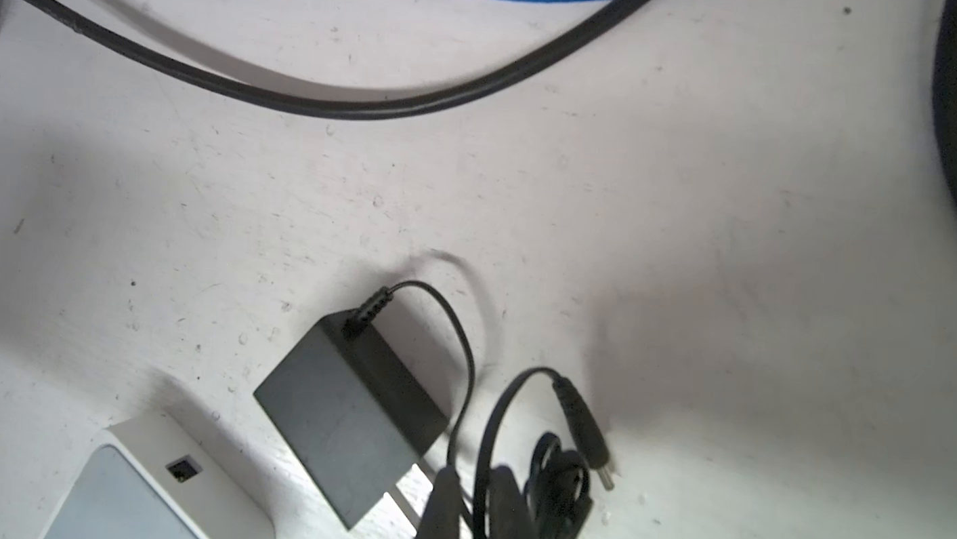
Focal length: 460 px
<question>If a laser pointer's dot moved from the white switch @ (136, 538) to the barrel plug @ (582, 426) on a screen displaying this picture, would it travel right or left?</question>
<answer>Right.</answer>
<question>Rotate this picture by 180°. Which side is the black adapter @ (346, 413) on relative to the white switch @ (136, 538), right or left?</question>
<answer>Left.</answer>
<question>Putting the black adapter @ (346, 413) and the barrel plug @ (582, 426) in a lunchbox without changing their sideways order in the image, on which side does the black adapter @ (346, 413) end up: left or right?</question>
<answer>Left.</answer>
<question>If the image were displayed upside down on a monitor, which of the barrel plug @ (582, 426) or the white switch @ (136, 538) would a viewer see further down the screen?</question>
<answer>The barrel plug.</answer>
